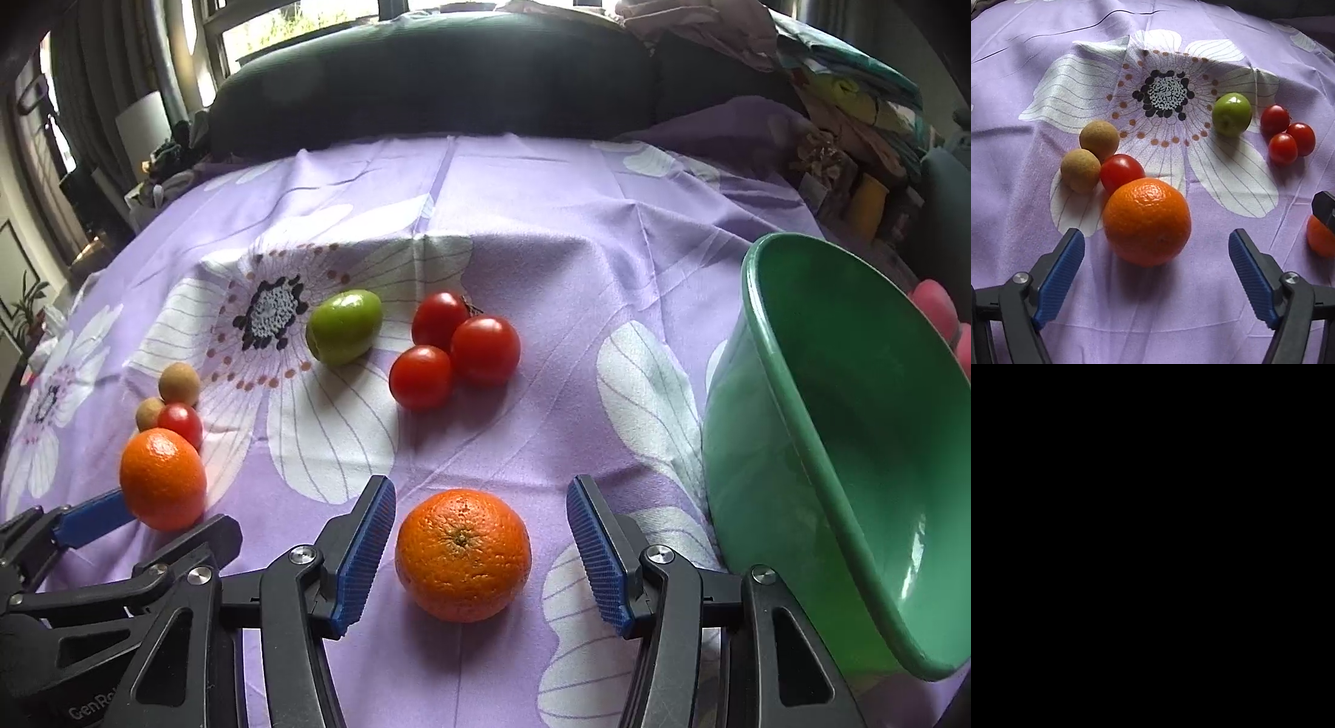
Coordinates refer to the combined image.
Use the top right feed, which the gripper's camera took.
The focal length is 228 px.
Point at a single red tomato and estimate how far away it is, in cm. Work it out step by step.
Pixel: (1121, 171)
Opposite edges: (1101, 180), (1137, 161)
Size in the image = √((1137 - 1101)² + (180 - 161)²) = 41 px
Real size ≈ 2.4 cm
Depth = focal length · real size / size in the image = 228 · 2.4 / 41 = 13.3 cm
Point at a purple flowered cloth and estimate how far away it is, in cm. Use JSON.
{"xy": [1196, 23], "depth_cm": 28.1}
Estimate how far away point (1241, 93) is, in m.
0.20
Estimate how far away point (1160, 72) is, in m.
0.18
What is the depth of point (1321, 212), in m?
0.12
